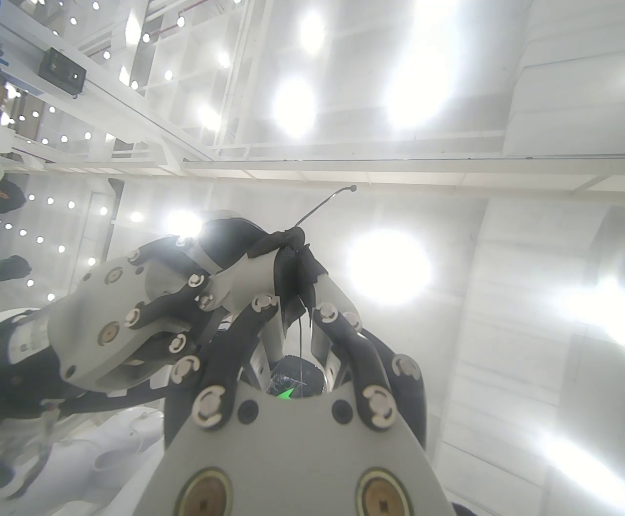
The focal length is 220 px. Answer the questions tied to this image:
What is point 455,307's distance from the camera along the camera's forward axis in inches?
116.22

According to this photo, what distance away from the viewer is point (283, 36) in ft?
12.508

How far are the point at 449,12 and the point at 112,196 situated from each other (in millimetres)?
7542

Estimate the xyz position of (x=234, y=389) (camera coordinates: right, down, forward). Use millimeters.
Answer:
(-20, 41, 67)

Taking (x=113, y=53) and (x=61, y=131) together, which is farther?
(x=61, y=131)

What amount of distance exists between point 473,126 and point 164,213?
6006 millimetres

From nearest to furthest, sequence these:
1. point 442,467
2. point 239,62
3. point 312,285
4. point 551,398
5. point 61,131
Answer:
point 312,285 < point 551,398 < point 442,467 < point 239,62 < point 61,131

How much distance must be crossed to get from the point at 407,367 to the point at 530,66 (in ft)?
14.238

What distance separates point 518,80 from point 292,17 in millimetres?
3566

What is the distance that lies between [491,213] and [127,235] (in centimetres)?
741.5

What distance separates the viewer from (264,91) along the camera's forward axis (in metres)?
4.016

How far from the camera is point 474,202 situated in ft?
9.793

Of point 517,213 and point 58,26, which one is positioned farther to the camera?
point 58,26

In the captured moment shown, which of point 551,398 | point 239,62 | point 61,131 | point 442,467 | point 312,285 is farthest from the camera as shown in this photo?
point 61,131

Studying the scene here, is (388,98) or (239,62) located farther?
(239,62)

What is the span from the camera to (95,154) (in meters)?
5.364

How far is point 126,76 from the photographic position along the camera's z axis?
4.586 meters

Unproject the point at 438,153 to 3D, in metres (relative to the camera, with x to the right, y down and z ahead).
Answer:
(1.871, -1.395, 2.960)

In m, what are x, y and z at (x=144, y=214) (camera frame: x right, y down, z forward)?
(-3.869, -1.031, 5.400)

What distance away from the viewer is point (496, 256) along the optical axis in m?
2.821

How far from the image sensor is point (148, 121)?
14.648 ft

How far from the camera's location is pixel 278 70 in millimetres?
3895

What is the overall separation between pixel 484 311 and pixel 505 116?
8.067 feet
